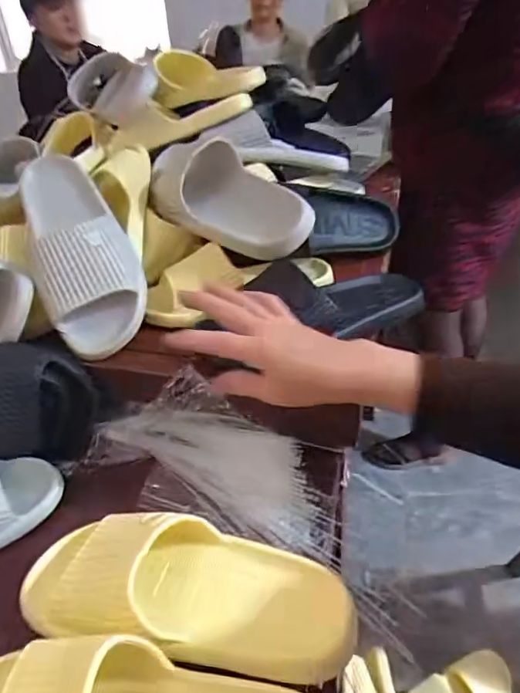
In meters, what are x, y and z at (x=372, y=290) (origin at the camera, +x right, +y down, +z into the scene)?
(0.136, -0.068, 0.595)

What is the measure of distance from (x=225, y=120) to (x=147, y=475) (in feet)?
1.625

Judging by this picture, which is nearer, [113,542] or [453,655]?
[113,542]

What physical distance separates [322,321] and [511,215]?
0.937 m

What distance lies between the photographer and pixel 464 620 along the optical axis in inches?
43.83

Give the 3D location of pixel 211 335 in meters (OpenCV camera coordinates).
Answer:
(-0.040, -0.009, 0.402)

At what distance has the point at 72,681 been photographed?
1.061ft

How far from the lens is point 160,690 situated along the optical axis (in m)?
0.312

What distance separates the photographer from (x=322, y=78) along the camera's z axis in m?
1.086

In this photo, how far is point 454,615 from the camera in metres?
1.122

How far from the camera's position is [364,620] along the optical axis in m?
1.128

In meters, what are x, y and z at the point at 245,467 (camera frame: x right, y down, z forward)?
(-0.014, 0.118, 0.480)

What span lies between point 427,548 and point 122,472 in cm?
104.1

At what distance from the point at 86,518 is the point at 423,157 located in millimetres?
1027

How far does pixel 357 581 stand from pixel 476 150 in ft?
3.413

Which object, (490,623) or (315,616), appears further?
(490,623)

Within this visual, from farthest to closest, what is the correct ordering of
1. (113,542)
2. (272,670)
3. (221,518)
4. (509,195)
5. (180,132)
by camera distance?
(509,195) → (180,132) → (221,518) → (113,542) → (272,670)

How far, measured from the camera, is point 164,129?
722 mm

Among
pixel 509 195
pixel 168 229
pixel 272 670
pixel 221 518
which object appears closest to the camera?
pixel 272 670

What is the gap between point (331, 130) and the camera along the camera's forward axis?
4.137ft

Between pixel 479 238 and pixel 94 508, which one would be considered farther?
pixel 479 238

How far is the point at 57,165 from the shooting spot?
55.4 centimetres

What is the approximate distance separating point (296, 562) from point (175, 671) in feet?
0.368
